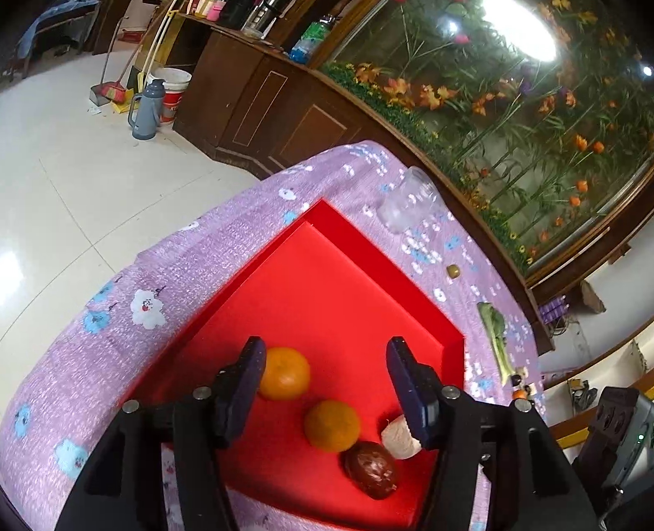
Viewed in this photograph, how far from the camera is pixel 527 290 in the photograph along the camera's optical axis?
51.19 inches

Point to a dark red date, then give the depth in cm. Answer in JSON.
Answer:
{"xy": [371, 470], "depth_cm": 12.3}

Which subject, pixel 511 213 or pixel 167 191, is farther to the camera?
pixel 511 213

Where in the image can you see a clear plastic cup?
(405, 205)

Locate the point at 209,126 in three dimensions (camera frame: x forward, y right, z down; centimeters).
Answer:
(123.5, -68.2, -81.6)

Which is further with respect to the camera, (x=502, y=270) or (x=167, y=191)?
(x=502, y=270)

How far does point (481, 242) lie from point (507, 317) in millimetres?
847

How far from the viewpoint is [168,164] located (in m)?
1.143

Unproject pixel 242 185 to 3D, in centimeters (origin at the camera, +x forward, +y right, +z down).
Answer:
(139.9, -49.3, -47.3)

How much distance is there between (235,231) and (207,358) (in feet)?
0.342

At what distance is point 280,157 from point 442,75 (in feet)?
3.326

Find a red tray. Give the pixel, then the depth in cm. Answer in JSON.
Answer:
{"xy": [328, 285], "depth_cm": 23.2}

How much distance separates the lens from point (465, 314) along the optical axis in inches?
15.19

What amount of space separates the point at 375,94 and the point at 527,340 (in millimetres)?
1263

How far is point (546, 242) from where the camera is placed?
3.904ft

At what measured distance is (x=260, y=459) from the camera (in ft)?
0.379

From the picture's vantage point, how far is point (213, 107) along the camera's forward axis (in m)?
1.155

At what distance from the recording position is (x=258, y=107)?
117.8 centimetres

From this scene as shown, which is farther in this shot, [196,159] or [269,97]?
[196,159]

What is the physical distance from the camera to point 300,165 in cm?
34.0

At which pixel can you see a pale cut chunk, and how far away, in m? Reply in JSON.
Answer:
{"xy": [398, 436], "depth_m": 0.155}
